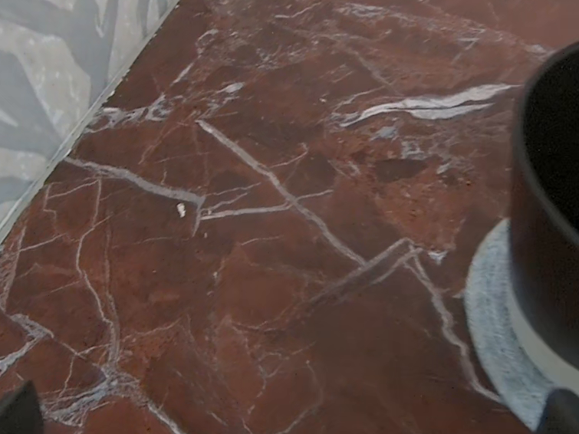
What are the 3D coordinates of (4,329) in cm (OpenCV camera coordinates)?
(-14.5, 5.1, 27.6)

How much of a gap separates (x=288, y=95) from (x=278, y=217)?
86 mm

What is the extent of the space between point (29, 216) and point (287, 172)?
156 millimetres

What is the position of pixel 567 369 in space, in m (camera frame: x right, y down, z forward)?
(0.106, 0.052, 0.209)

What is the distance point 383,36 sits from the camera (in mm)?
337

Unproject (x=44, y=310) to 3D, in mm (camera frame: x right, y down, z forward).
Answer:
(-126, 43, 277)

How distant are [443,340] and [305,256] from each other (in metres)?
0.073

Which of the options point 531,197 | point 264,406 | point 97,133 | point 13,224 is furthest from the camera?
point 97,133

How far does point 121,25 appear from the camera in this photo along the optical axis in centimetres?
44.0

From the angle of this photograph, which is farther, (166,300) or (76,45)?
(76,45)

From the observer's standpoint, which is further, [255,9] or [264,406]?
[255,9]

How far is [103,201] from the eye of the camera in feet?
1.009

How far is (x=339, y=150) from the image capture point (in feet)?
0.965

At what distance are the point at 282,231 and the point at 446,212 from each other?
0.084 meters

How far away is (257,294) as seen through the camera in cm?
25.9

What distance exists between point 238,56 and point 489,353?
0.236 meters

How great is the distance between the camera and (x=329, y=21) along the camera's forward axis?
1.164 feet

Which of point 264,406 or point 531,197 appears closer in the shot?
point 531,197

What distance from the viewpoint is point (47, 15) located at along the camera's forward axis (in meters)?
0.369

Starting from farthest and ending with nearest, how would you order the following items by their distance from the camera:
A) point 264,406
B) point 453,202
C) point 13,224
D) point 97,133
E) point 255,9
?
point 255,9, point 97,133, point 13,224, point 453,202, point 264,406

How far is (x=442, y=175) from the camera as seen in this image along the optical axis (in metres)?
0.273

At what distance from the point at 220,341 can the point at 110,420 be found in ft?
0.182

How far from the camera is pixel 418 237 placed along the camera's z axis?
258 mm
